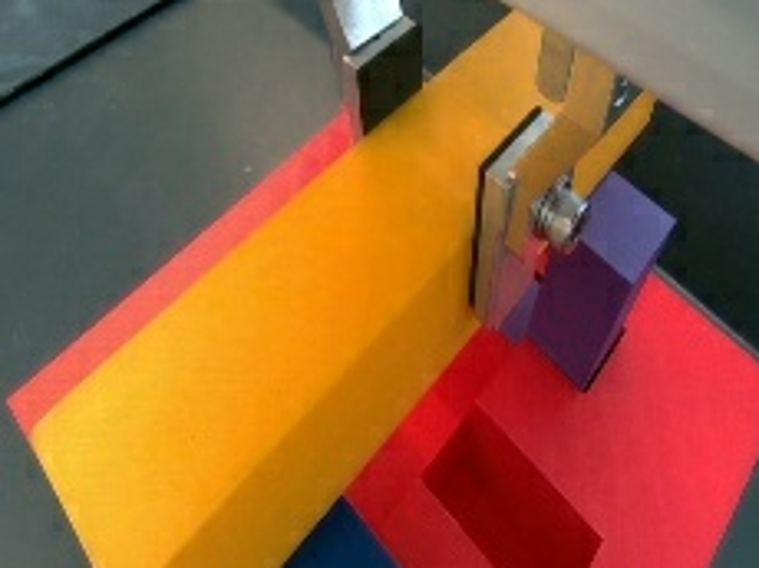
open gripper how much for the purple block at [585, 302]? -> 3.0 centimeters
